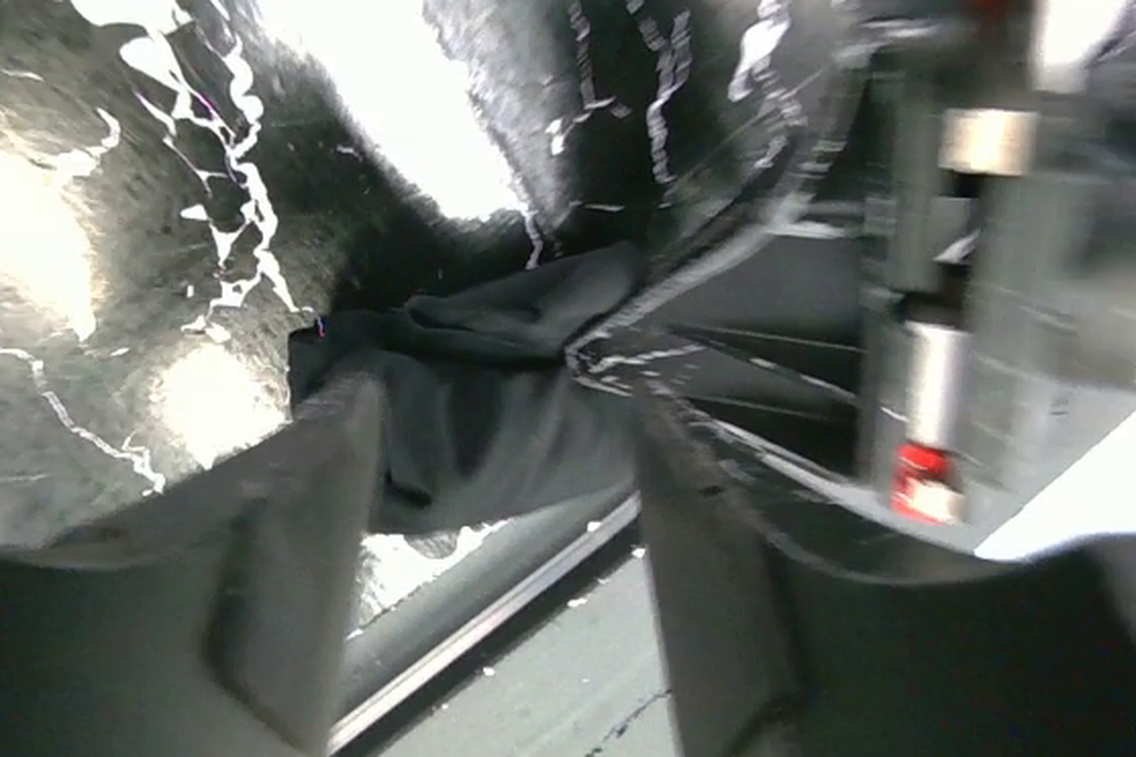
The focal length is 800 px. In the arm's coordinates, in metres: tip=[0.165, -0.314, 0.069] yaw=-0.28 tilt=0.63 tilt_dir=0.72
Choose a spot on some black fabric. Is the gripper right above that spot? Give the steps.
Black fabric: pixel (494, 435)
Going straight down, the gripper lands at: (432, 300)
Offset right in the picture ≈ 0.008 m
Offset up in the picture ≈ -0.026 m
Picture right, in the arm's axes = (cos(yaw), sin(yaw)) = (cos(-0.28), sin(-0.28)) = (0.961, -0.276)
Picture up, in the arm's axes = (-sin(yaw), cos(yaw)) = (0.276, 0.961)
Move = offset right * picture right + offset up * picture up = 0.008 * (0.961, -0.276) + (-0.026) * (0.276, 0.961) = (0.001, -0.027) m
Target = tip + move = (0.165, -0.314) + (0.001, -0.027) = (0.166, -0.341) m
Length of the move = sqrt(0.001^2 + (-0.027)^2) = 0.027 m
Lined up (within 0.02 m)? 0.027 >= 0.02, so no
